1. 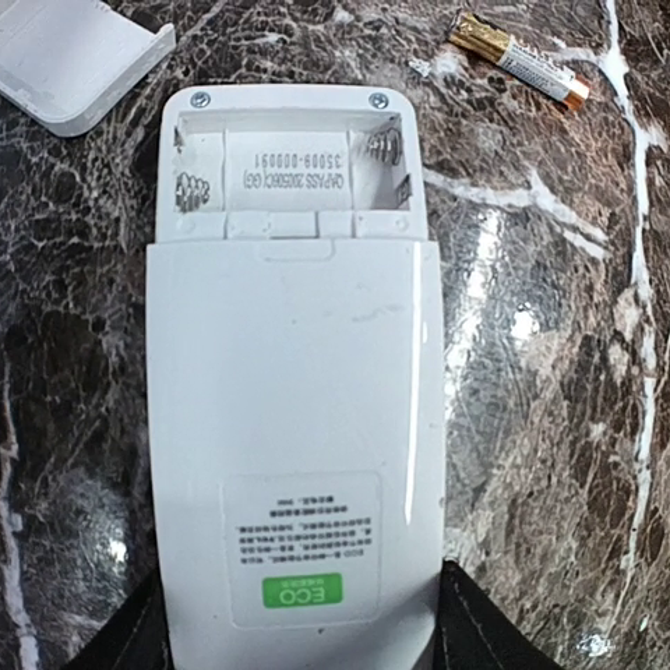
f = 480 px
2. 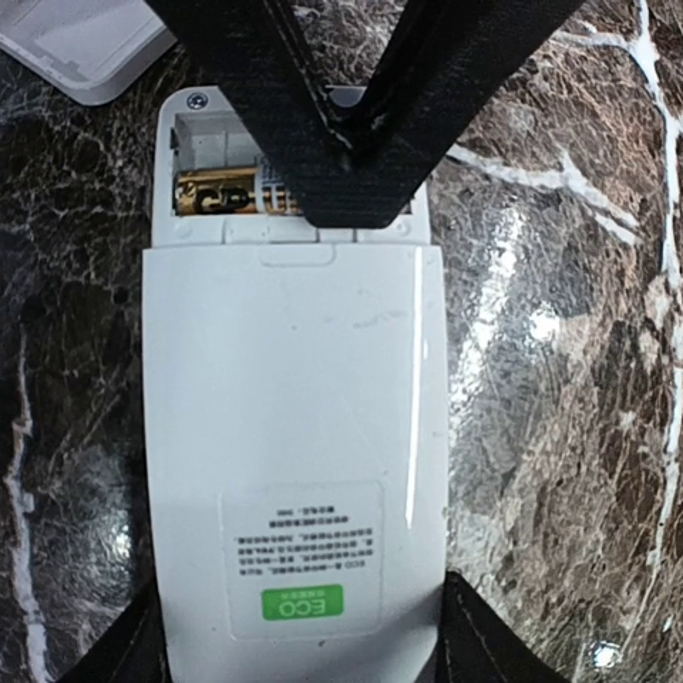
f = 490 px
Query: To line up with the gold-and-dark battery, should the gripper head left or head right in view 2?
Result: Left
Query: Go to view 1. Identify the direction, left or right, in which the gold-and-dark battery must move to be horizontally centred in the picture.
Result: Left
